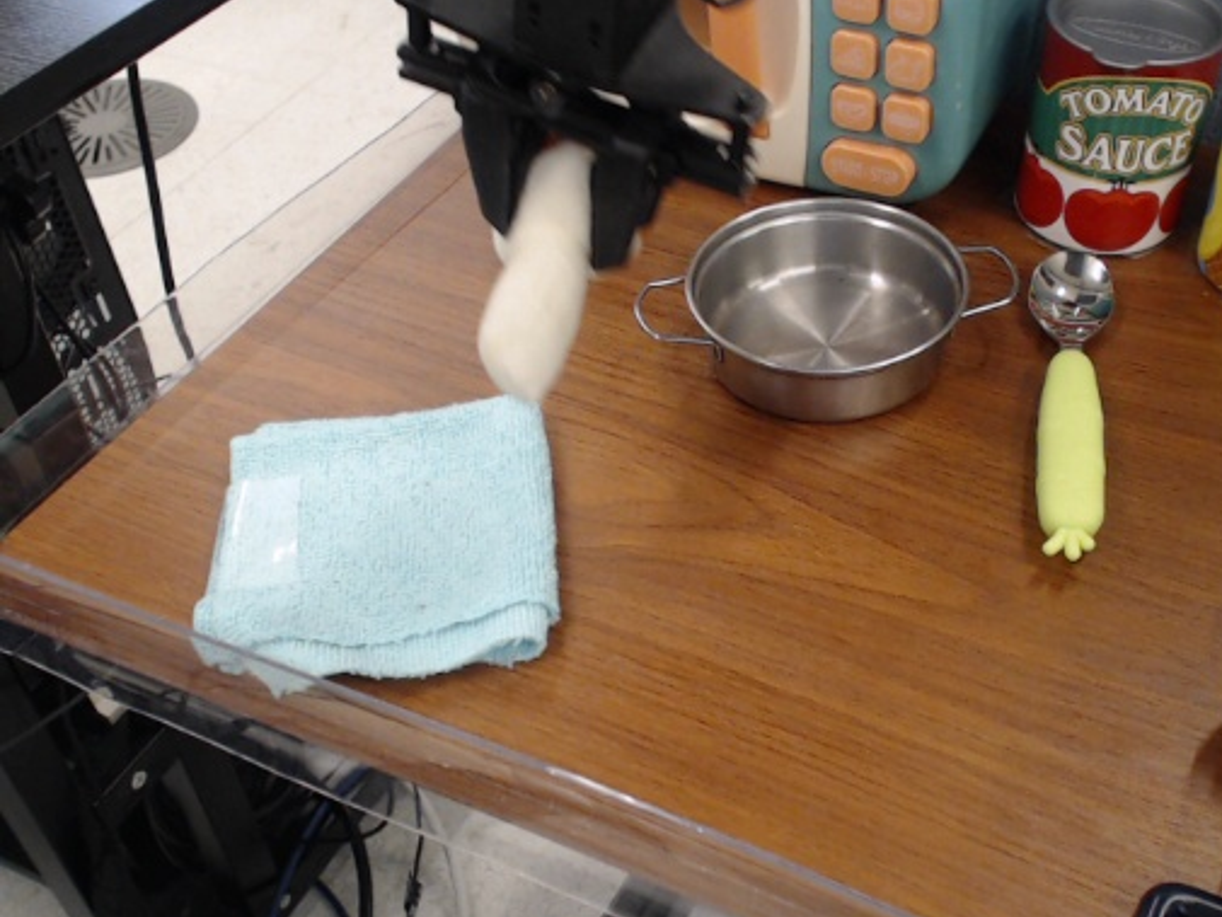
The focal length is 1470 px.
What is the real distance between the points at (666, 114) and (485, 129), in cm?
5.0
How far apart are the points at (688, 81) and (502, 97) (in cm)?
5.1
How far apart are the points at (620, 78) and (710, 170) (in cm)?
3.4
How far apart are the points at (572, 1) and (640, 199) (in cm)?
5.7
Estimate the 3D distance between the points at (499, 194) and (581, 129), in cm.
3.4
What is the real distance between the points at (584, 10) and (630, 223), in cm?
6.4
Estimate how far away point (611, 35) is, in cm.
35.8
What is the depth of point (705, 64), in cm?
38.2
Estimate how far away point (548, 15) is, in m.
0.360
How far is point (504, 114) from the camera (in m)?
0.387
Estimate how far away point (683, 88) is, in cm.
37.6
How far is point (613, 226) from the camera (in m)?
0.406
